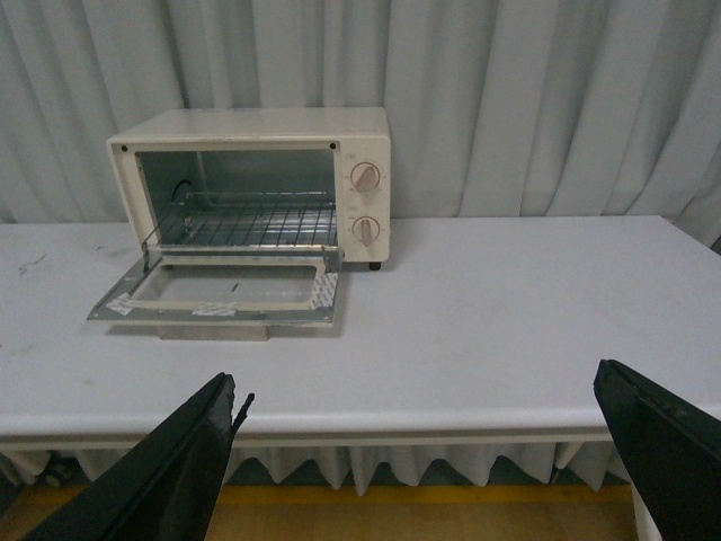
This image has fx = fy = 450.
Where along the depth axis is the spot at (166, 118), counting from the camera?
It's about 64.5cm away.
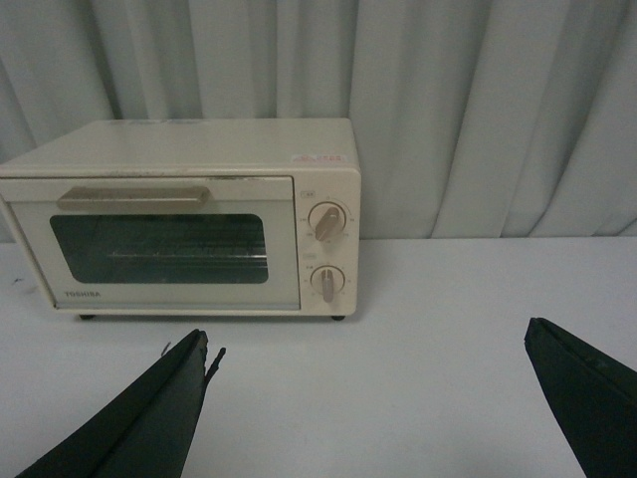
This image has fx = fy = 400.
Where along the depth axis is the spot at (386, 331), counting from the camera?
It's about 45.8cm away.
